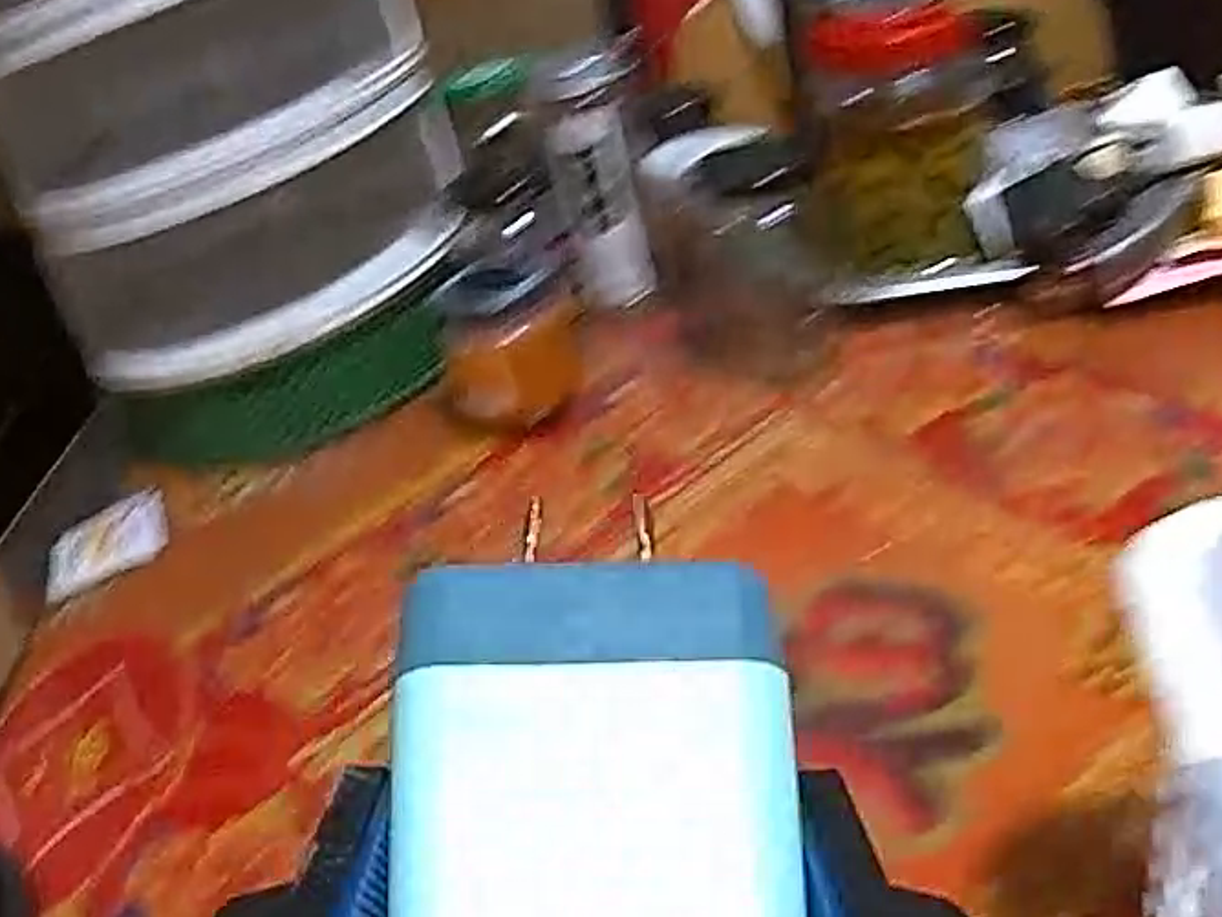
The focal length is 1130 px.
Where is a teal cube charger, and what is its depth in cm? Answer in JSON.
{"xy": [582, 798], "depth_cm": 10.3}
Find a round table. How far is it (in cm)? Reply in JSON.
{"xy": [441, 526], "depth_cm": 51.8}
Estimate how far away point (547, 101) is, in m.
0.572
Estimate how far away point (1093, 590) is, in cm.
38.6
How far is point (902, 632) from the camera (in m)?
0.394
